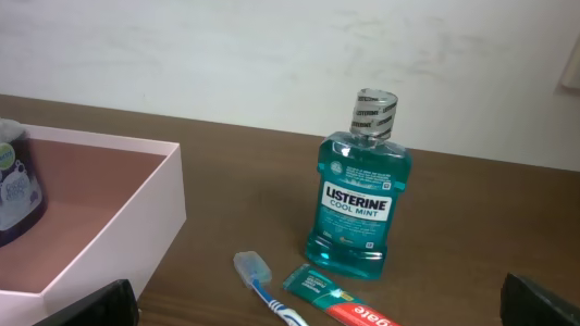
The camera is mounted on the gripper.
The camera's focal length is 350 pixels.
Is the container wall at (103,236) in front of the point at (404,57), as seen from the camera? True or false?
true
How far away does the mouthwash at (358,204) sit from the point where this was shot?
roughly 29.3 centimeters
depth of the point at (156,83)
roughly 63.4 centimeters
